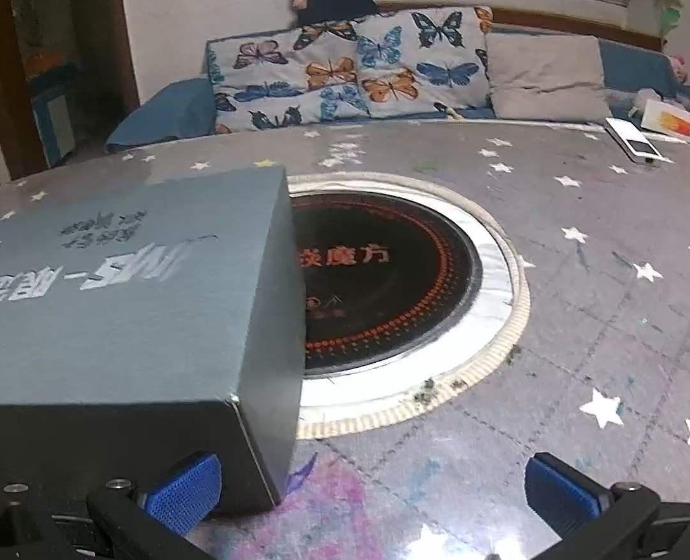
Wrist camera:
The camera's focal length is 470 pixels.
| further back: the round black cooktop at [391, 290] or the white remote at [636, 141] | the white remote |
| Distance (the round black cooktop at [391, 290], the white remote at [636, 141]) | 47 cm |
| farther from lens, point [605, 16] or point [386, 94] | point [605, 16] |
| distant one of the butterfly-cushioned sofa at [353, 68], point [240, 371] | the butterfly-cushioned sofa at [353, 68] |
